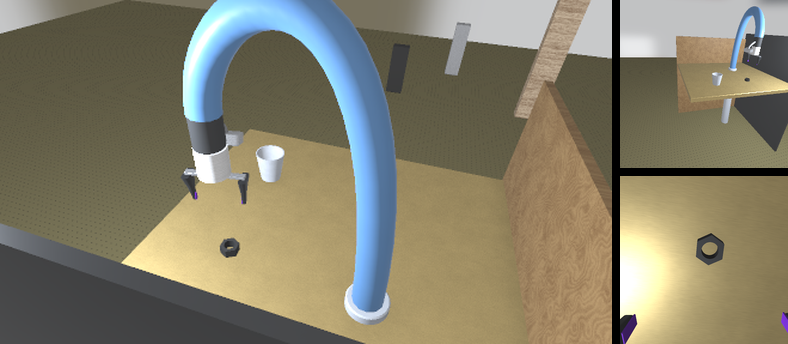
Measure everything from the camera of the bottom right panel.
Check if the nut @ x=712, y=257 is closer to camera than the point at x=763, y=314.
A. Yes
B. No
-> A.
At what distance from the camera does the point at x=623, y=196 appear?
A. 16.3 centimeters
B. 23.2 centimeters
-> B.
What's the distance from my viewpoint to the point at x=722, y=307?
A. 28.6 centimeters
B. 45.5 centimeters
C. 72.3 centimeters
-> A.
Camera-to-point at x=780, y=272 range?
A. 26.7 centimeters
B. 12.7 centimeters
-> A.
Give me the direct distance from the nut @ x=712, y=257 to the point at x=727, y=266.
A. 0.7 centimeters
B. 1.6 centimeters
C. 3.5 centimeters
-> C.
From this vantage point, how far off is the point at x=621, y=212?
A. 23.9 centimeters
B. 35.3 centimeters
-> A.
